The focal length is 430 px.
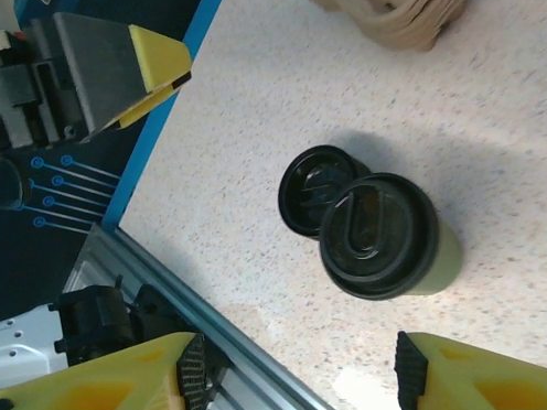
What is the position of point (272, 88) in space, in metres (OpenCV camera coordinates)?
(0.000, -0.154, 0.568)

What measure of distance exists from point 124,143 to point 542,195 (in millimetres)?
653

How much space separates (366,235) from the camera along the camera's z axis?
0.289 meters

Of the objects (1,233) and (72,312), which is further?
(1,233)

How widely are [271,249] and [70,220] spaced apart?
1.407 ft

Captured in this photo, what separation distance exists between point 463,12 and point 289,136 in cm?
23.0

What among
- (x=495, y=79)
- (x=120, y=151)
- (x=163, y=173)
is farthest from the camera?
(x=120, y=151)

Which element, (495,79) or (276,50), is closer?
(495,79)

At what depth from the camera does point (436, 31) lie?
38.2cm

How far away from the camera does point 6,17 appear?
239 mm

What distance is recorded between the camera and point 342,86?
1.617 ft

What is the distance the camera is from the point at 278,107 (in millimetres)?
552

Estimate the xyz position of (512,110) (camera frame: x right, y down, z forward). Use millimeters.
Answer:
(208, -82, 362)

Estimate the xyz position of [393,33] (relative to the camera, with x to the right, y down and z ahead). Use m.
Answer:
(0.108, -0.154, 0.378)

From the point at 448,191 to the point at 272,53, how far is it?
0.325 m

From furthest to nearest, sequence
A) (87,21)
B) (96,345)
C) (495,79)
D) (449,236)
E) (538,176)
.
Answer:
(96,345)
(495,79)
(538,176)
(449,236)
(87,21)

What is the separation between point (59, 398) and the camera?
0.068 metres

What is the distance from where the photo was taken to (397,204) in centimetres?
27.7

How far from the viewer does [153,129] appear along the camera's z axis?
0.738 m

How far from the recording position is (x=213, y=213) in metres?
0.578

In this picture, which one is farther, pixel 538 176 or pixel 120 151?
pixel 120 151

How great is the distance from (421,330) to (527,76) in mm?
238

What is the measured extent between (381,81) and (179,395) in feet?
1.435
